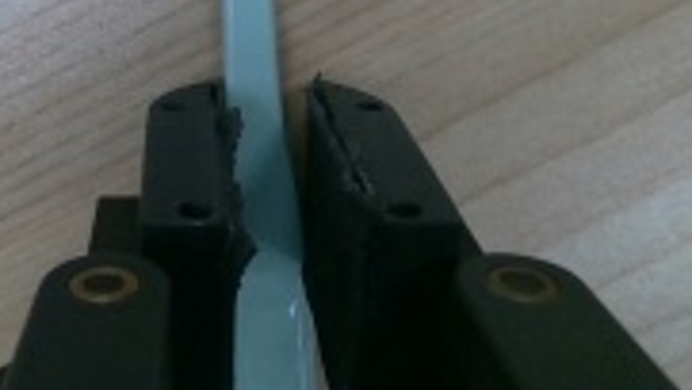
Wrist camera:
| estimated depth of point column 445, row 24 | 0.104 m |
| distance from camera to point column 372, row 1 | 0.101 m |
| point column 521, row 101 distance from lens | 0.108 m |
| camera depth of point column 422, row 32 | 0.104 m |
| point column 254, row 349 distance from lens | 0.097 m |
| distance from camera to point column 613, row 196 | 0.114 m |
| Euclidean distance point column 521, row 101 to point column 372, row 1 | 0.023 m |
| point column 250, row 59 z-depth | 0.090 m |
